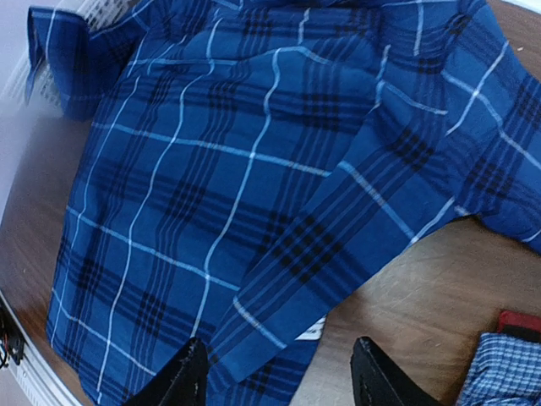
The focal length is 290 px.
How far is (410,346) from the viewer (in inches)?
7.45

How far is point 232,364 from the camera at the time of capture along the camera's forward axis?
7.32 inches

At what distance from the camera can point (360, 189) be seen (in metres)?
0.199

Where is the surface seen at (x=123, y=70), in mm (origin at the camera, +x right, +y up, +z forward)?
(-232, 200, 367)

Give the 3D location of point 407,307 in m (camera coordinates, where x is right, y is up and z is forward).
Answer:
(0.104, -0.083, 0.198)

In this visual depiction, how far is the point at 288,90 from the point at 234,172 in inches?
3.65

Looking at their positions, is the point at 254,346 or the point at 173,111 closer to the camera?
the point at 254,346

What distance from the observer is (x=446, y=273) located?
195mm

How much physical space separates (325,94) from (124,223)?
25.0 cm

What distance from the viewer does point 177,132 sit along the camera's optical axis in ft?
0.990

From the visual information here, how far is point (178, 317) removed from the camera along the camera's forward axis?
9.80 inches

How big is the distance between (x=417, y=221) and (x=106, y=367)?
14.10 inches

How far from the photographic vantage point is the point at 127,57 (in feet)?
1.227

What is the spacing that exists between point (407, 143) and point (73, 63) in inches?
16.16

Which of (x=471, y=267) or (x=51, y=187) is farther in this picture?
(x=51, y=187)

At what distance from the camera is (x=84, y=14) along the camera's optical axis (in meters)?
0.354

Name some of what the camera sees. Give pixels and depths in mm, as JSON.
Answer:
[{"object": "crossed sleeve", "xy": [338, 237], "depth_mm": 196}]
